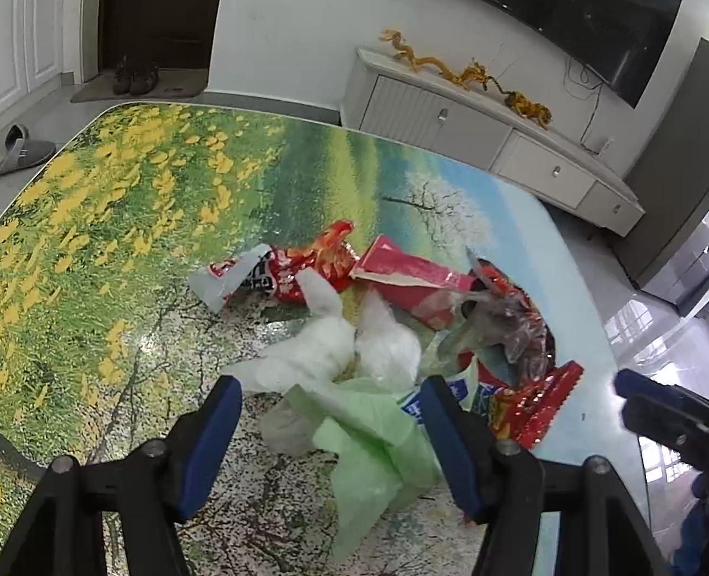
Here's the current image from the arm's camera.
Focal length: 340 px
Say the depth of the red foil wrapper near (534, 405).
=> 13.5 centimetres
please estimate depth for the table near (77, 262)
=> 16.3 centimetres
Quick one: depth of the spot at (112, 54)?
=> 133.3 centimetres
